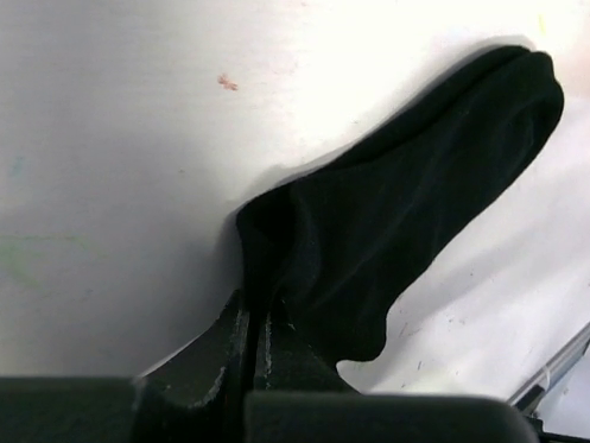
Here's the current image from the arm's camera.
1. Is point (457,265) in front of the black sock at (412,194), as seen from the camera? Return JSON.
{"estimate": false}
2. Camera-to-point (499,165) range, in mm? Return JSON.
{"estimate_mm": 216}
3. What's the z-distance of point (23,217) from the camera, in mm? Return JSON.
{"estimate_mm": 96}
